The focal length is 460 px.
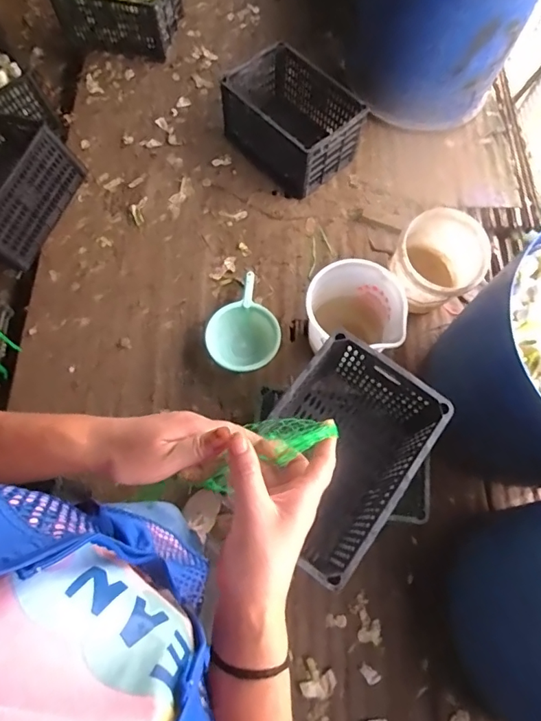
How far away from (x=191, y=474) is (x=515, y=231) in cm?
168.2

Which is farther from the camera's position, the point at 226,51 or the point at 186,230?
the point at 226,51

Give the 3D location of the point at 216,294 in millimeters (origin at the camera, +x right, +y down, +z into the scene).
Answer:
(-180, -221, 1527)

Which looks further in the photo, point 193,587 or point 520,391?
point 520,391

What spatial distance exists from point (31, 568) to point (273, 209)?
156.6cm

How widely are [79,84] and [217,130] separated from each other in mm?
638

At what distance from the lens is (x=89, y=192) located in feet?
5.524

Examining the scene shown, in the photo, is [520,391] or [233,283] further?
[233,283]

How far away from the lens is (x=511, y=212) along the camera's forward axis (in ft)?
5.403

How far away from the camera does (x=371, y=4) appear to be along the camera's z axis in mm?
1675

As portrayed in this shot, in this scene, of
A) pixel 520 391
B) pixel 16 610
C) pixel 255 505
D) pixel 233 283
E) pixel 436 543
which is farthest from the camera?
pixel 233 283

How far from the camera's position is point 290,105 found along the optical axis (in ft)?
5.663

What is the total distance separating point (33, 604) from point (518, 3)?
183.5 centimetres

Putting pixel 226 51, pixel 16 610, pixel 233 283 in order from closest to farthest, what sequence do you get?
pixel 16 610, pixel 233 283, pixel 226 51

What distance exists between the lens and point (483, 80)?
161.5cm

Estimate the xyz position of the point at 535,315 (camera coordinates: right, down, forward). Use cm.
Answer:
(59.6, -10.1, 103.3)

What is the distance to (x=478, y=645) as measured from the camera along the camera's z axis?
3.575ft

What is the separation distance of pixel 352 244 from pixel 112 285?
0.832 metres

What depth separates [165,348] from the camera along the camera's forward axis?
1474 mm

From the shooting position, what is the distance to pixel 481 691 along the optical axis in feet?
3.598

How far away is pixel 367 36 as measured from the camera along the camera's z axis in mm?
1733

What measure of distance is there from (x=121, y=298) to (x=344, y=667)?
1.251m

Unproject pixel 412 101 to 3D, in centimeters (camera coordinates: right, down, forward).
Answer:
(52.5, -95.2, 168.9)
